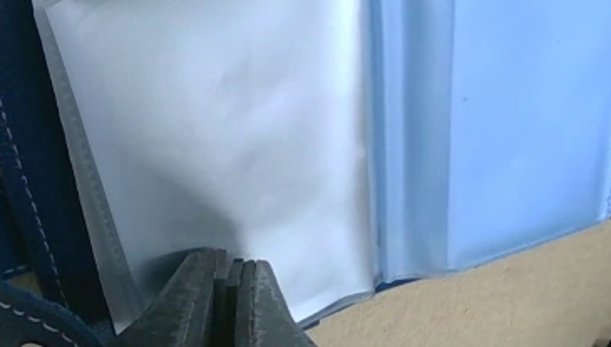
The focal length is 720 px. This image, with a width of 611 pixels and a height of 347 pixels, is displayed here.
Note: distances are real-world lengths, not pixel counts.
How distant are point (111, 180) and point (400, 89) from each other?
6.2cm

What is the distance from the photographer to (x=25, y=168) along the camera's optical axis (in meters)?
0.118

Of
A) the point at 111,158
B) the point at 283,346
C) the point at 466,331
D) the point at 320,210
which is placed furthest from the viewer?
the point at 466,331

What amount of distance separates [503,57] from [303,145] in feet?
0.157

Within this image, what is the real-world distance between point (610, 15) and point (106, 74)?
113 mm

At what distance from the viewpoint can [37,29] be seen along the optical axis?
0.107 m

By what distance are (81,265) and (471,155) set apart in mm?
88

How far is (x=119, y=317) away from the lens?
0.454 ft

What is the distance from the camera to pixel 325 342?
0.187 meters

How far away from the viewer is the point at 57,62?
0.361 ft

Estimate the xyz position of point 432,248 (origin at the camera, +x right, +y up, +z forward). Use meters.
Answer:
(0.030, -0.018, 0.173)

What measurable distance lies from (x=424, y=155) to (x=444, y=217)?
18 mm

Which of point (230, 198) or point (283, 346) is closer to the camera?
point (283, 346)

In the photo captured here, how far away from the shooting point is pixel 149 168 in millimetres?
127

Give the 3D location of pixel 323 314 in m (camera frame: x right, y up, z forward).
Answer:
(0.004, -0.033, 0.171)

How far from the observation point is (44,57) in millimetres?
111

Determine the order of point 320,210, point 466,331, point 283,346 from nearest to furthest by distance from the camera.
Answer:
1. point 283,346
2. point 320,210
3. point 466,331

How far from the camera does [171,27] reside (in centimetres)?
11.8

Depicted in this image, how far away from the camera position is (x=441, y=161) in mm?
162

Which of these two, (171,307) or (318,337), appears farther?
(318,337)

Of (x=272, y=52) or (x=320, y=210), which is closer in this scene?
(x=272, y=52)

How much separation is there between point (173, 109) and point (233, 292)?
33mm

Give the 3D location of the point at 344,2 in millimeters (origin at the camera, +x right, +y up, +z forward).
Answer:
(7, 32, 134)
